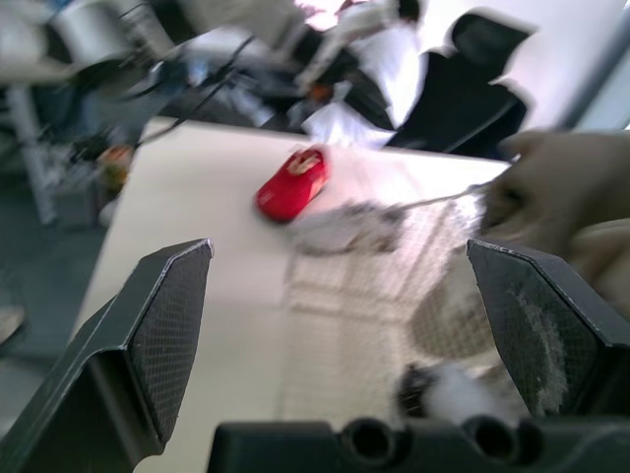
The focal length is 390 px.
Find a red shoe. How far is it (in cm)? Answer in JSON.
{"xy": [298, 181], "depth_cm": 53.7}
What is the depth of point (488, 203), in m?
0.27
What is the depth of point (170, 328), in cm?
7.3
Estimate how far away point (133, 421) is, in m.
0.06
